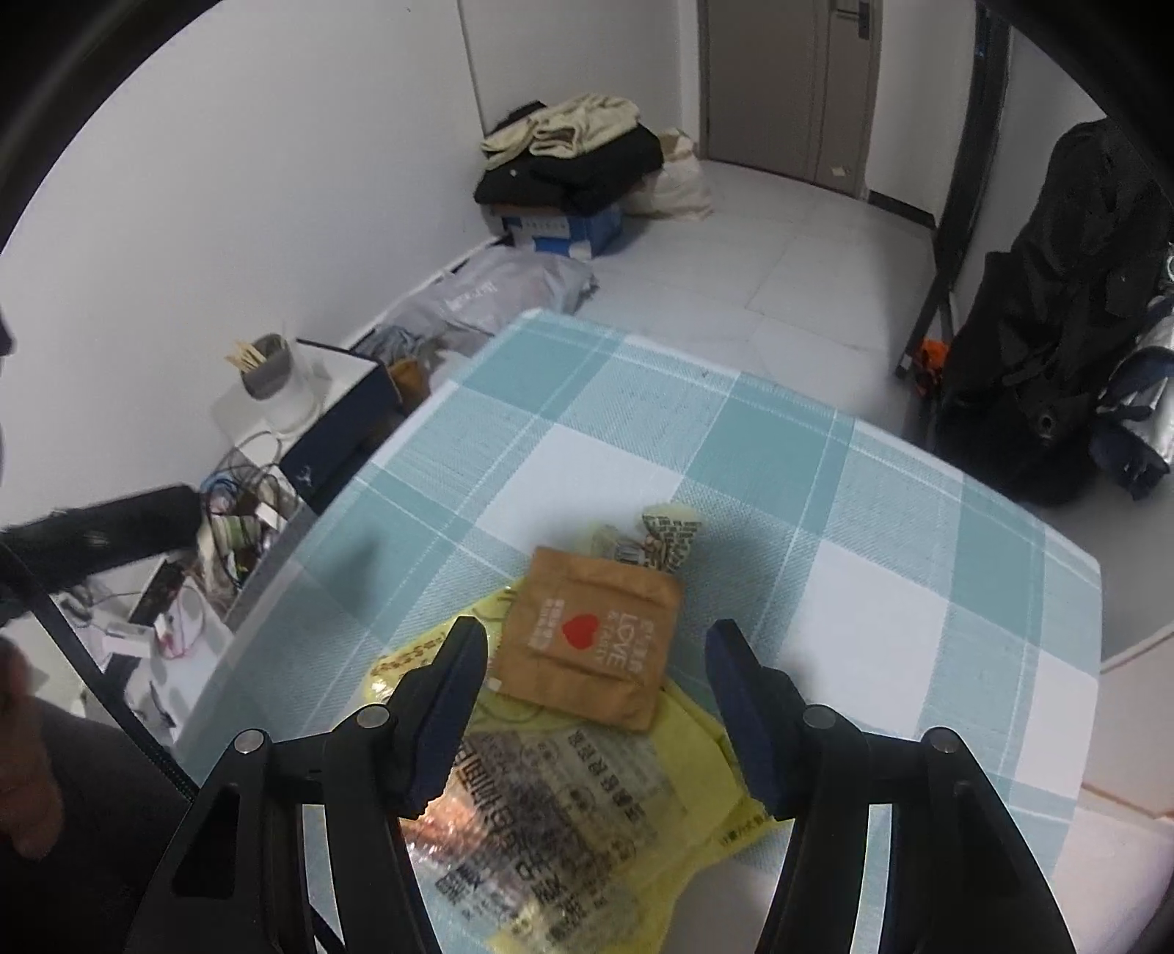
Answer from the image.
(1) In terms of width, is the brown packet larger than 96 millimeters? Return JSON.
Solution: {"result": false}
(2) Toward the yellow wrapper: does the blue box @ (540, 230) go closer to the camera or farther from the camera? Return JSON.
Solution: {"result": "closer"}
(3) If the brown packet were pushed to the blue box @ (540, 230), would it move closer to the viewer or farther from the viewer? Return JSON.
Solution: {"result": "farther"}
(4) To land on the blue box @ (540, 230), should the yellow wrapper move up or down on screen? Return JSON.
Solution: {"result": "up"}
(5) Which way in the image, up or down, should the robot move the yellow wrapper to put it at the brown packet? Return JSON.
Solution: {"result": "up"}
